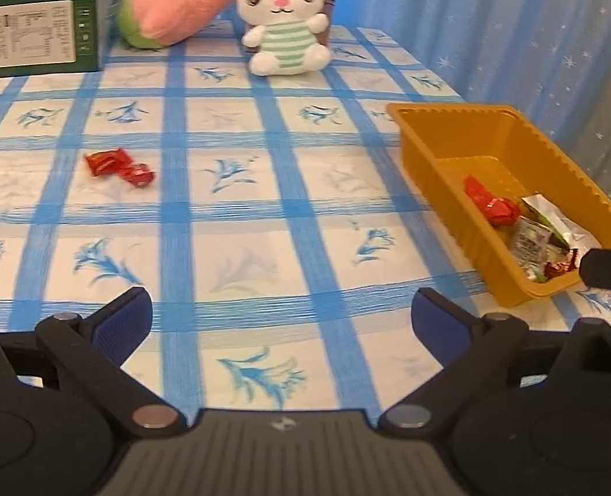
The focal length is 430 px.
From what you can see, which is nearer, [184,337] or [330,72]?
[184,337]

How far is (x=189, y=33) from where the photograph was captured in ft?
2.019

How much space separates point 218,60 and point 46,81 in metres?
0.269

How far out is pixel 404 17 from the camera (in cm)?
83.9

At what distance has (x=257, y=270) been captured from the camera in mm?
363

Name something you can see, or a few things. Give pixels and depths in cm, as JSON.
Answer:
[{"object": "bench", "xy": [235, 227], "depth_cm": 39.2}]

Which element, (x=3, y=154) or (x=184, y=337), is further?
(x=3, y=154)

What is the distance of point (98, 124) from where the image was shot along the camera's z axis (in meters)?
0.452

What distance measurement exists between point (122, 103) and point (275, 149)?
0.210 m

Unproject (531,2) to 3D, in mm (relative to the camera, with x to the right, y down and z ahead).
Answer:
(530, -537, 772)

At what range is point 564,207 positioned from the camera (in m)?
0.462

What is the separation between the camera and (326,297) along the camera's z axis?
1.171 ft

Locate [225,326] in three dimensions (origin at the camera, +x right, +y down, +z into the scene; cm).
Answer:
(-5.9, 6.0, 32.1)

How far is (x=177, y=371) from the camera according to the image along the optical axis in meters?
0.288

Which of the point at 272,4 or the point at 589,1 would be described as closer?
the point at 272,4

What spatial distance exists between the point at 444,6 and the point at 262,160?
655 mm

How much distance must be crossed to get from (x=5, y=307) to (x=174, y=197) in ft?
0.632

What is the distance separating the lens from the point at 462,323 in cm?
10.8
